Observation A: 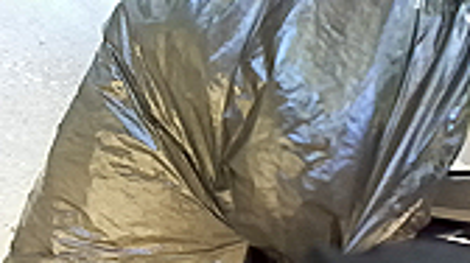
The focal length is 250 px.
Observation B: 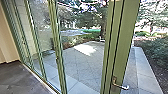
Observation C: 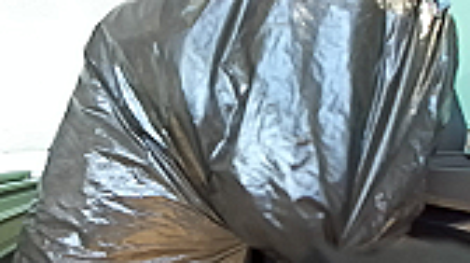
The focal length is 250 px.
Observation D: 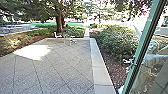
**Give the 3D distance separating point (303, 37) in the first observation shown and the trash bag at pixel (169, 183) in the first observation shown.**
About 10 centimeters

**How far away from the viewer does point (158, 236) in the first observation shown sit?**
About 14 centimeters

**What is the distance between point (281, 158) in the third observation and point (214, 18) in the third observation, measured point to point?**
About 8 centimeters

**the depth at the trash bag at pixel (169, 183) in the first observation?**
About 14 centimeters

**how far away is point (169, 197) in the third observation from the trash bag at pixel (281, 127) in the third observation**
About 7 centimeters

